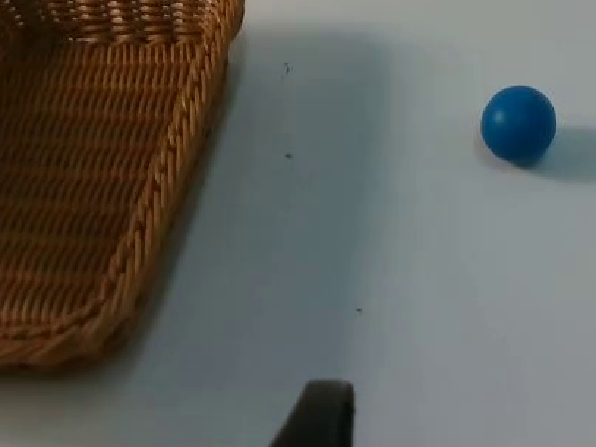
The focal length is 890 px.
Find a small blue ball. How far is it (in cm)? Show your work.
Location: (520, 122)
Edges: (501, 159), (535, 90)
Size in pixels = √((535 - 501)² + (159 - 90)²) = 77 px
Real size ≈ 4.4 cm
Distance from the camera = focal length × real size / size in pixels = 890 × 4.4 / 77 = 50.9 cm
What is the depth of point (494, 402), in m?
0.426
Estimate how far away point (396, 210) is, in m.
0.507
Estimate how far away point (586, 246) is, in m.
0.483
